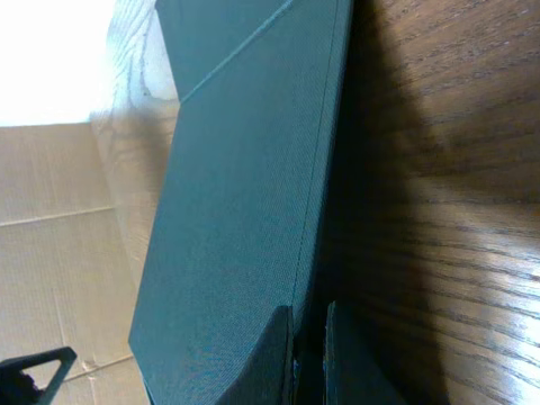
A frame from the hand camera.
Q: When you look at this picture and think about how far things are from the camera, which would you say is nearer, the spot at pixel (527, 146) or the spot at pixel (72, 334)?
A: the spot at pixel (527, 146)
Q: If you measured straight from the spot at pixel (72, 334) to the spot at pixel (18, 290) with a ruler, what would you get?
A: roughly 0.156m
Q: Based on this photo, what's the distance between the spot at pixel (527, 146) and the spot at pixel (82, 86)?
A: roughly 0.788m
